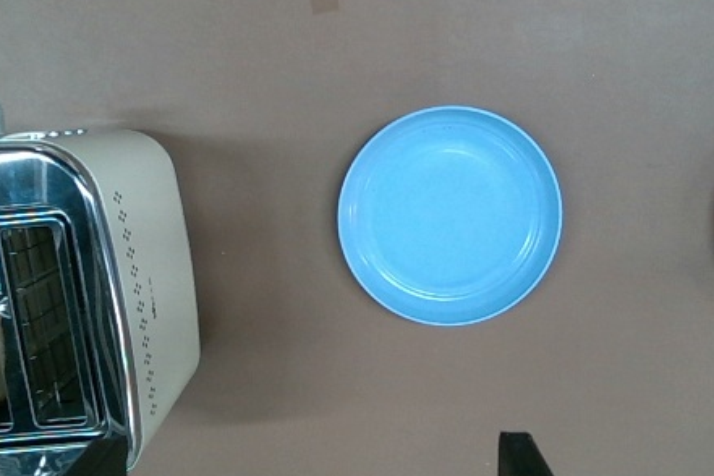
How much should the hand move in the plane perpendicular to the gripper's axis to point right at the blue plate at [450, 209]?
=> Right by 9.5 cm, up by 2.6 cm.
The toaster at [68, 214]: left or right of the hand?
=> Left.
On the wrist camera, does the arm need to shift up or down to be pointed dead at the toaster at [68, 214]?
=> Up.
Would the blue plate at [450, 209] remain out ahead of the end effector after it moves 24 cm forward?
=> Yes.
